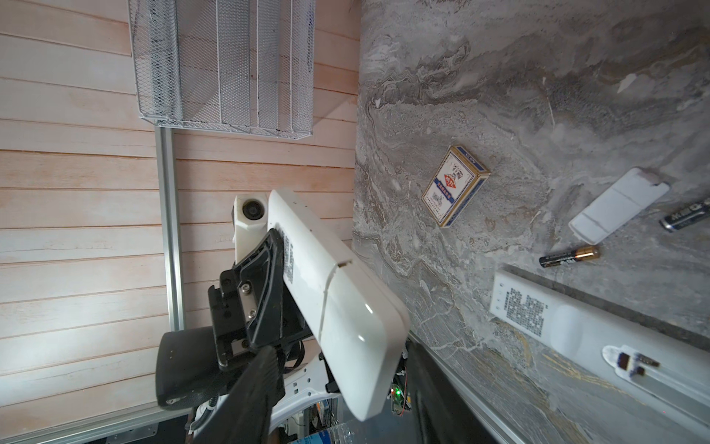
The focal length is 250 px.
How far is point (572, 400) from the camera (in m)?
0.228
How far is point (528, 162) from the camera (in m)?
0.258
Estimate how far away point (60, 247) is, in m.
0.509
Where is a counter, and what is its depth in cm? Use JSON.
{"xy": [499, 96], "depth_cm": 28.4}
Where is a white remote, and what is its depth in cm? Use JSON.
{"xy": [307, 238], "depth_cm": 13.1}
